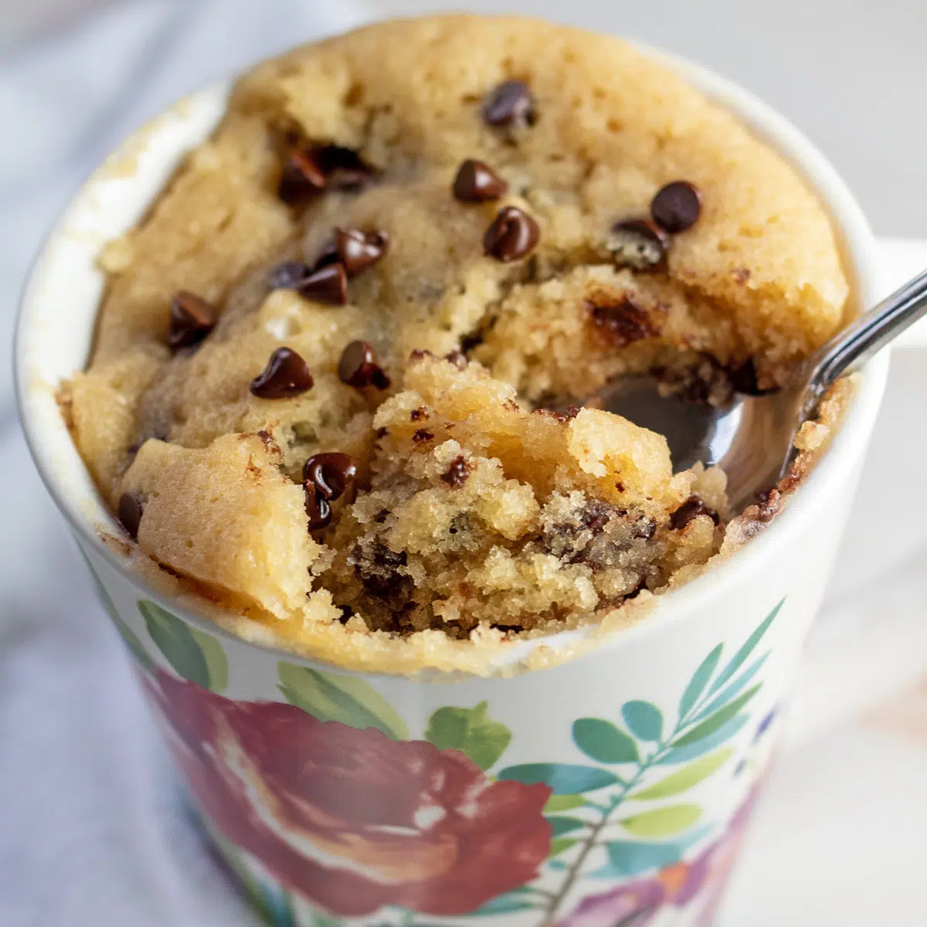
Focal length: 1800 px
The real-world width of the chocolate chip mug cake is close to 77 mm.
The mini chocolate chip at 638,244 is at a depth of 182 mm.
